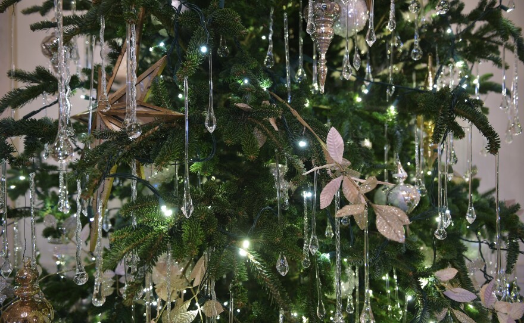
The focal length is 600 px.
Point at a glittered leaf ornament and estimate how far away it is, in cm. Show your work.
Pixel: (390, 221)
Opposite edges: (371, 203), (404, 241)
Apparent size = √((404 - 371)² + (241 - 203)²) = 50 px
Real size ≈ 5.5 cm
Distance from the camera = focal length · real size / apparent size = 600 · 5.5 / 50 = 66.0 cm
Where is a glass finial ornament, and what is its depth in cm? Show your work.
Pixel: (186, 155)
Opposite edges: (186, 76), (187, 217)
Apparent size = √((187 - 186)² + (217 - 76)²) = 141 px
Real size ≈ 16.2 cm
Distance from the camera = focal length · real size / apparent size = 600 · 16.2 / 141 = 68.9 cm
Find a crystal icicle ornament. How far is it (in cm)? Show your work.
Pixel: (498, 241)
Opposite edges: (497, 153), (501, 300)
Apparent size = √((501 - 497)² + (300 - 153)²) = 147 px
Real size ≈ 21.9 cm
Distance from the camera = focal length · real size / apparent size = 600 · 21.9 / 147 = 89.4 cm
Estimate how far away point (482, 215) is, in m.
1.047
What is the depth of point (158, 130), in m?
0.747
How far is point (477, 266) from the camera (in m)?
1.093
